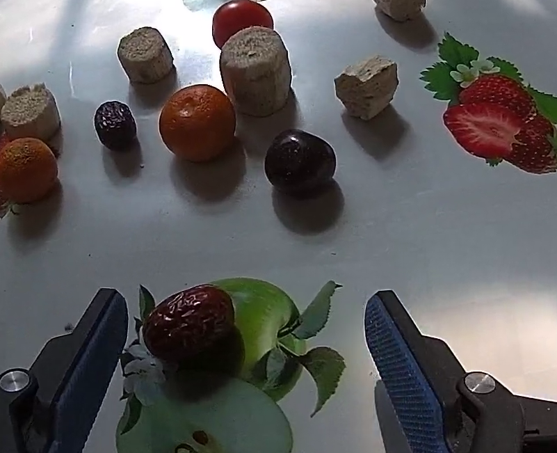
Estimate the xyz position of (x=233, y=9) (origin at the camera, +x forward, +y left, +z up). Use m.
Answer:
(0.193, 0.021, 0.108)

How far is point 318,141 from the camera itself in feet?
0.52

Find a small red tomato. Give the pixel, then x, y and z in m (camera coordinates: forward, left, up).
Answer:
(243, 23), at (0.193, 0.016, 0.100)

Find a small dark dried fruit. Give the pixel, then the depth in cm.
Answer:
(114, 124), 17.7 cm

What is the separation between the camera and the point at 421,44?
7.96 inches

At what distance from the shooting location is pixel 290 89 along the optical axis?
0.20 m

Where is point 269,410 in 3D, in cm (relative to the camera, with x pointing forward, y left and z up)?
(13.2, 0.2, -6.1)

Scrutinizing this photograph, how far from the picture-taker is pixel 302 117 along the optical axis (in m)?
0.19

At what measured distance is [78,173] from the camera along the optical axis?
0.19 m

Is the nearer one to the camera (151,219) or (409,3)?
(151,219)

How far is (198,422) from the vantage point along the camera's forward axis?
0.13 m

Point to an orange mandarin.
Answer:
(197,122)

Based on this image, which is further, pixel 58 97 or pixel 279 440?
pixel 58 97

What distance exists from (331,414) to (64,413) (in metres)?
0.09

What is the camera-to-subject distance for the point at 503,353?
0.423ft

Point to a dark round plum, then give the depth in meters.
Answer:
(300,162), 0.154 meters

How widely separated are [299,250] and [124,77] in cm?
14.2

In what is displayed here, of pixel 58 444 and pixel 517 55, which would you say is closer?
pixel 58 444

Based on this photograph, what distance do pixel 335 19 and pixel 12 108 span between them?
18.3 cm

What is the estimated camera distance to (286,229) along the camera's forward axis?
0.532 feet

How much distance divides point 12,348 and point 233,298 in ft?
0.32
